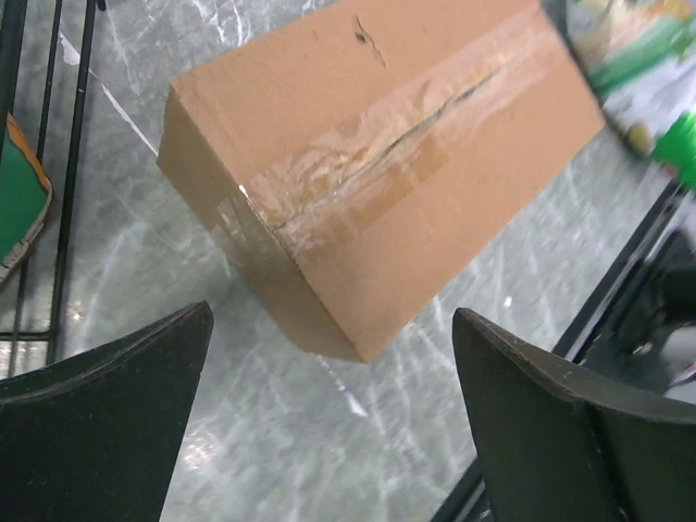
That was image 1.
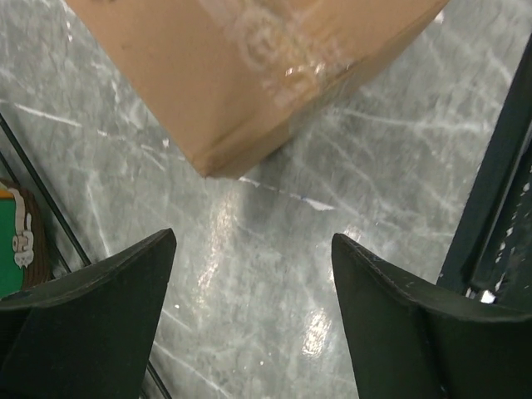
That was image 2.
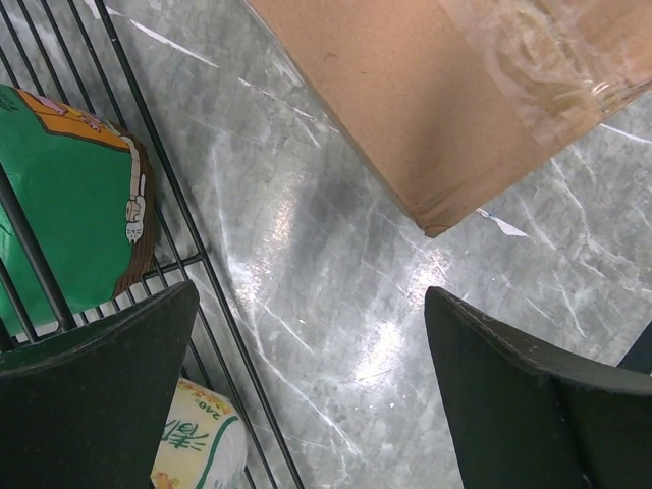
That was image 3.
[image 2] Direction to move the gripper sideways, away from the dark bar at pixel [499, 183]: left.
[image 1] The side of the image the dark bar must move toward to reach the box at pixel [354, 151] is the right.
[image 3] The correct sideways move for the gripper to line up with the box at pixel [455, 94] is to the right.
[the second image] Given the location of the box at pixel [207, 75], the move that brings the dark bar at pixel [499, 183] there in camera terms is 22.3 cm to the left, 5.1 cm up and 9.7 cm back.
